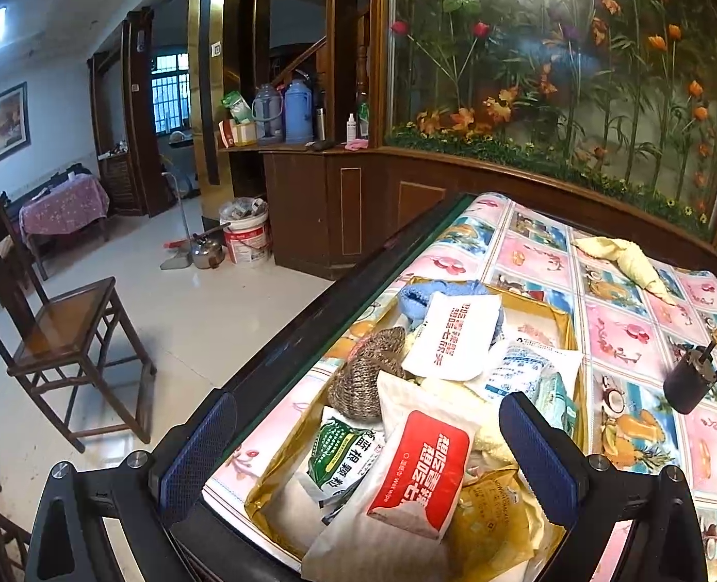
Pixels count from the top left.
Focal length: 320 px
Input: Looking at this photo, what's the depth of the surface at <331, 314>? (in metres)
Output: 0.35 meters
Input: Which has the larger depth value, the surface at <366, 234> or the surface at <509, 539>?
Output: The surface at <366, 234>
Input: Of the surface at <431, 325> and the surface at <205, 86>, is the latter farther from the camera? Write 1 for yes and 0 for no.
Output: 1
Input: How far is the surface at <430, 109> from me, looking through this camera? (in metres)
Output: 1.28 meters
